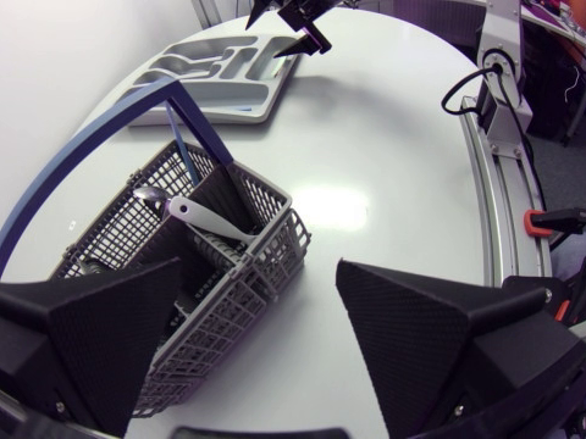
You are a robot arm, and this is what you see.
**Based on this photo, what's the distance between the metal spoon seen at x=200, y=216 and pixel x=182, y=23 in inches? A rough figure will do.**
Approximately 44 inches

**What's the difference between how far pixel x=182, y=23 is and how far the metal spoon seen at x=200, y=216 is from the camera in inches? A rough figure will do.**
Approximately 26 inches

**Depth of pixel x=287, y=67 from the viewer in inches? A rough figure will do.**
Approximately 17 inches

